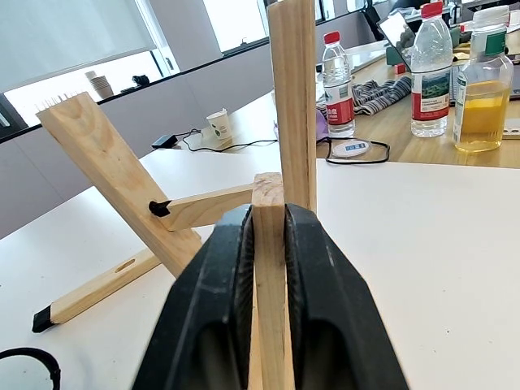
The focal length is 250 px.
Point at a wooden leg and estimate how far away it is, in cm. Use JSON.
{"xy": [76, 122], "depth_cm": 16.3}
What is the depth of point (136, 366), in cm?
26.2
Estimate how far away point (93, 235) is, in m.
0.55
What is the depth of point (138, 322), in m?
0.31
